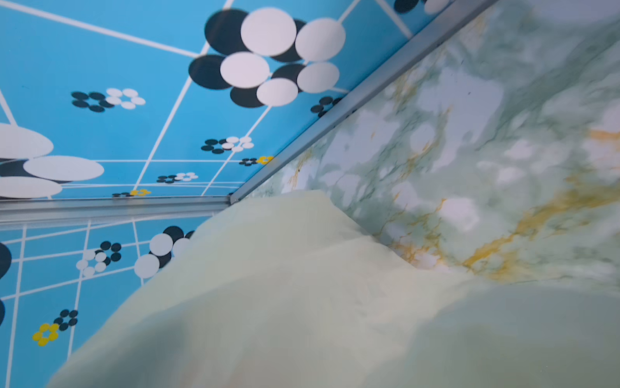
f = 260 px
Measured from the camera, the closer of the surface at (508, 49) and the surface at (55, 98) is the surface at (508, 49).
From where the picture was taken, the surface at (42, 14) is about 7.7 inches away.
The surface at (109, 196) has a depth from the camera of 21.3 inches.
Seen from the camera, the surface at (545, 174) lies at a depth of 7.4 inches.
From where the picture was taken, the surface at (347, 79) is about 13.3 inches away.
Seen from the camera, the surface at (424, 84) lies at a depth of 10.0 inches.
